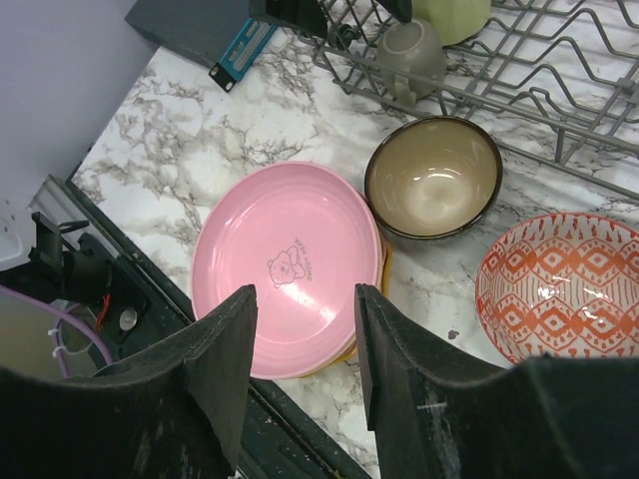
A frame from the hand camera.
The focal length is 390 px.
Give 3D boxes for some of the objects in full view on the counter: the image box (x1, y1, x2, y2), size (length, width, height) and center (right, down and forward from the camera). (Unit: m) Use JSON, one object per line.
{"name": "brown bowl", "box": [364, 117, 503, 240], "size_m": [0.110, 0.095, 0.057], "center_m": [0.103, -0.050, 0.354]}

